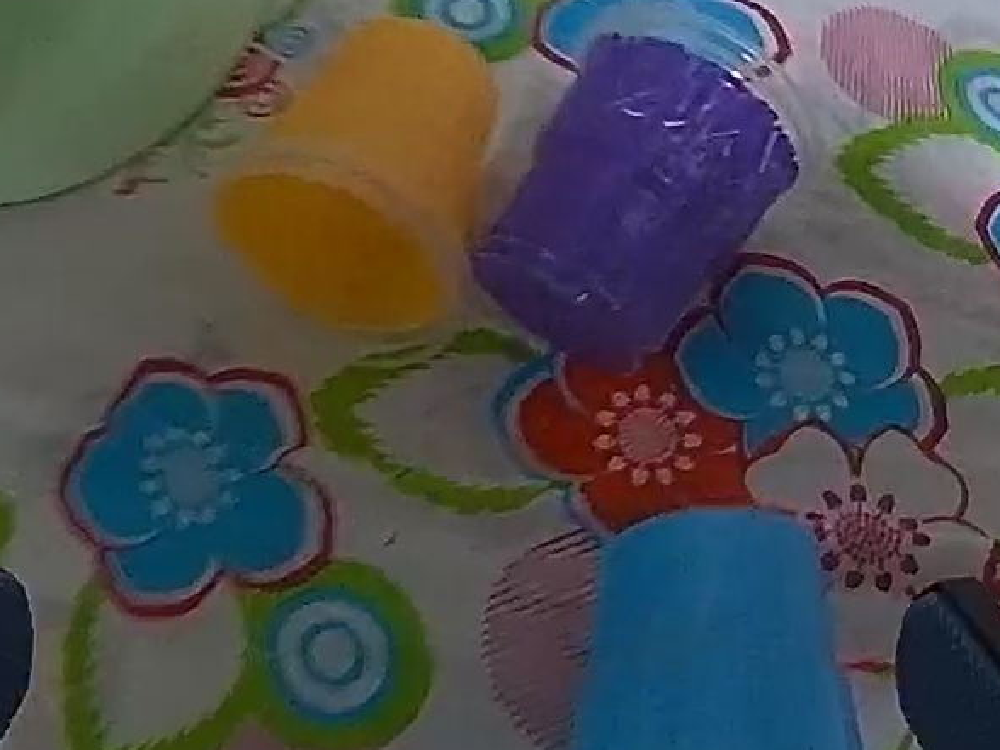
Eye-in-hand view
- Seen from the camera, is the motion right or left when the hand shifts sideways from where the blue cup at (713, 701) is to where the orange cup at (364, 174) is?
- Left
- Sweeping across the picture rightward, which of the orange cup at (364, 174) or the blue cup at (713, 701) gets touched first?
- The orange cup
